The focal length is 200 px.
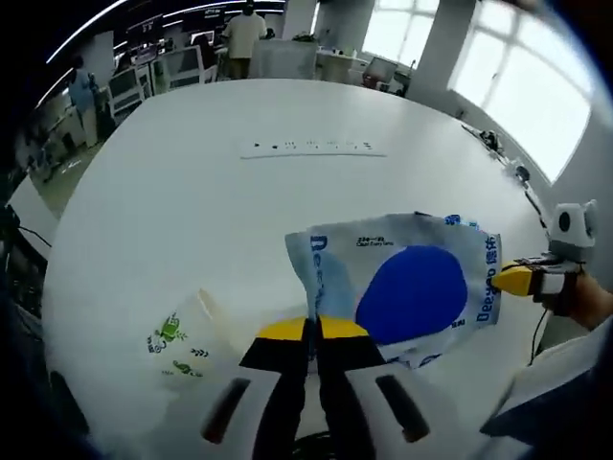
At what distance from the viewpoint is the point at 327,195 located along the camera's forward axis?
0.940 ft

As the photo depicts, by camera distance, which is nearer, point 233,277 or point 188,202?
point 233,277

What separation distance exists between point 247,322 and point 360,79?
122.51 inches

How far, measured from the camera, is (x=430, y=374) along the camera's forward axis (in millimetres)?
155

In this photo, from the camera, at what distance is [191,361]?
0.097m

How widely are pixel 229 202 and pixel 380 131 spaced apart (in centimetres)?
42.1

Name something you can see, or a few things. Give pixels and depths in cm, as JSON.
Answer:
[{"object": "wipes pack", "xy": [402, 297], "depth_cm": 12.3}]

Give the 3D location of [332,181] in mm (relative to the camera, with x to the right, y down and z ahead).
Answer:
(31, -71, 307)

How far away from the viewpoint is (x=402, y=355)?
11.7 centimetres

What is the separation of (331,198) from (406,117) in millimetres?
594

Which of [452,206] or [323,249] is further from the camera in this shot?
[452,206]

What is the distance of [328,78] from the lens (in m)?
2.748

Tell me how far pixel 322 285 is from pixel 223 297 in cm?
11.9

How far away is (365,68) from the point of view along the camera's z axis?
233.4 cm

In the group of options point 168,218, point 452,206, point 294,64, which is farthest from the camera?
point 294,64

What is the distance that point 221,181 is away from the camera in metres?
0.271

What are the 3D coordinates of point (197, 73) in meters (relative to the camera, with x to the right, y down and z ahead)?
(-1.218, -1.629, 1.398)

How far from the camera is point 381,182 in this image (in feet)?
1.083
